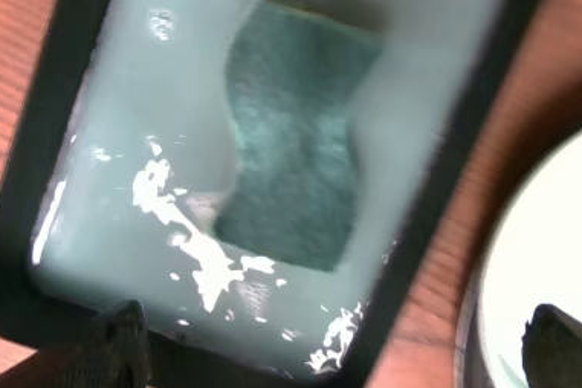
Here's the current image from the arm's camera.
The sponge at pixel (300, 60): lateral and vertical shift needed to align the TCP? In centimeters, please. Answer in a sentence.

Correction is 1.6 centimeters left and 1.3 centimeters up.

How far in front of the tool tip does the sponge sit along the gripper's axis, ignoring sideways offset? In centimeters, please. Tell me briefly.

14.2 centimeters along the approach axis.

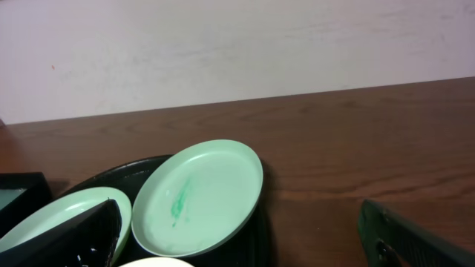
The tray at pixel (245, 252): lateral and vertical shift needed to align the TCP? In centimeters, please. Answer in a sentence.

Correction is 1.0 centimeters right and 15.1 centimeters down.

How far in front of the tool tip does the plate at pixel (197, 199) sit along the gripper's axis, ignoring sideways offset? In centimeters, please. Tell me briefly.

18.3 centimeters along the approach axis.

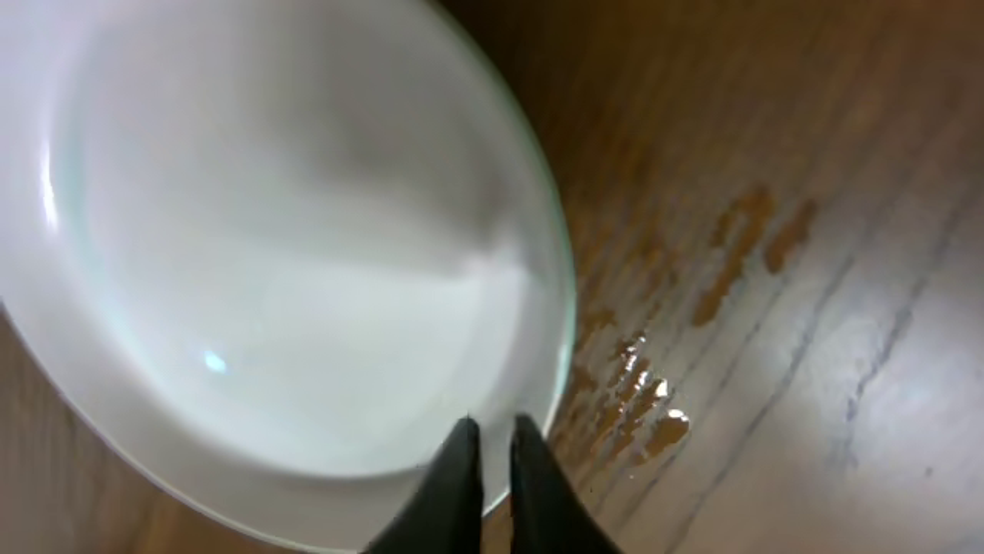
The plate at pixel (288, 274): lateral and vertical shift needed to align the TCP? In centimeters, please. Answer in a sentence.

Correction is 6.3 centimeters left and 0.7 centimeters up.

How far in front of the tool tip does the plate sit along the gripper's axis, ignoring sideways offset? In centimeters, please. Tell me briefly.

6.9 centimeters along the approach axis.

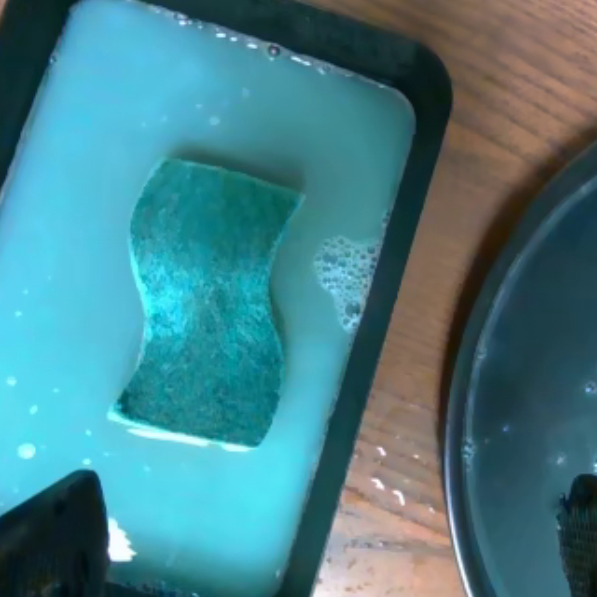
How far in front of the tool tip does the sponge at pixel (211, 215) sit along the gripper's axis, ignoring sideways offset? In centimeters, please. Tell me briefly.

17.2 centimeters along the approach axis.

